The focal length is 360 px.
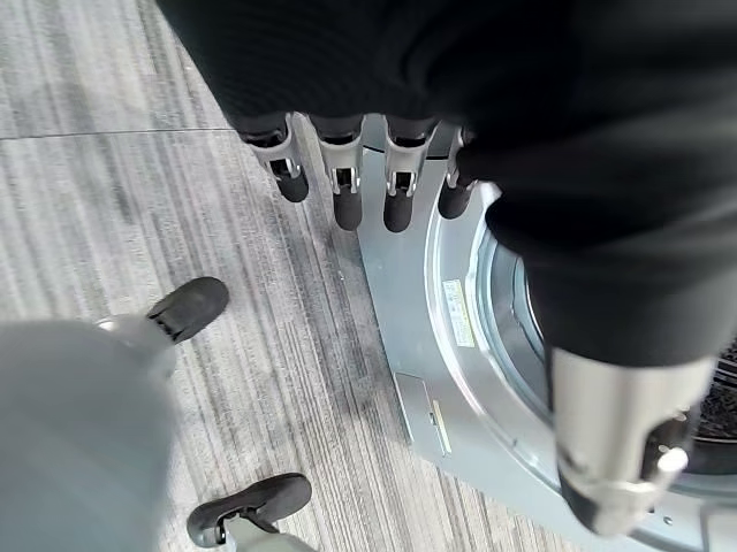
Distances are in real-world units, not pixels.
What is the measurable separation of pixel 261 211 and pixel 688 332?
57.8 cm

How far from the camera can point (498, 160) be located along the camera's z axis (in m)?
0.064

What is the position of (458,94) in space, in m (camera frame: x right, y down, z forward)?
(0.014, -0.035, 0.061)

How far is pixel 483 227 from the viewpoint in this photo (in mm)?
401

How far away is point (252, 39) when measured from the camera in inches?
2.51

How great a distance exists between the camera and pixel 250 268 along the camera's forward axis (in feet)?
1.845

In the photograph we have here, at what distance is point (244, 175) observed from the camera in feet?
1.827

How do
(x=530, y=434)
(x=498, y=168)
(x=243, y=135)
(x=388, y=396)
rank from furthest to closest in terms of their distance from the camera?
(x=388, y=396) > (x=530, y=434) > (x=243, y=135) > (x=498, y=168)

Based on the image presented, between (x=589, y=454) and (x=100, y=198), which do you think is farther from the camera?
(x=100, y=198)

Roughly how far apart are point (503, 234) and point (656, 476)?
5.9cm

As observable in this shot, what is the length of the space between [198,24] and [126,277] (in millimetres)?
532

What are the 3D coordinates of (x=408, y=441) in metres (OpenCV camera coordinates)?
(0.061, 0.279, 0.695)

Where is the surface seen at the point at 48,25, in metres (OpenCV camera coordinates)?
(-0.418, -0.347, 0.446)

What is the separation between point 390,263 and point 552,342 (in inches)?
18.56

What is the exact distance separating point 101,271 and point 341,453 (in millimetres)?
461

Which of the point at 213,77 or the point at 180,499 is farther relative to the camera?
the point at 180,499

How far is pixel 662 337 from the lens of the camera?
0.199 ft

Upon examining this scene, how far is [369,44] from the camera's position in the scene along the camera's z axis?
6.1cm

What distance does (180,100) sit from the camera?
516mm

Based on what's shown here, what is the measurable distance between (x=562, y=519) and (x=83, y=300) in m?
0.648

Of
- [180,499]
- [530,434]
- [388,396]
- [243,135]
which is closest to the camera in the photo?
[243,135]

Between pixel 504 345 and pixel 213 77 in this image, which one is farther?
pixel 504 345

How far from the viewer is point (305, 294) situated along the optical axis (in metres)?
0.602
